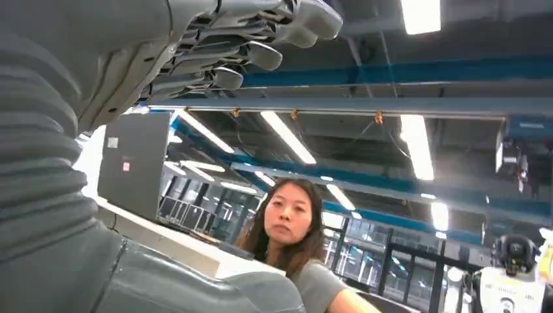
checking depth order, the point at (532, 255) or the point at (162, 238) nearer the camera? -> The nearer one is the point at (162, 238).
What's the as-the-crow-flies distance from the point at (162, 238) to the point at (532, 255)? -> roughly 2048 mm
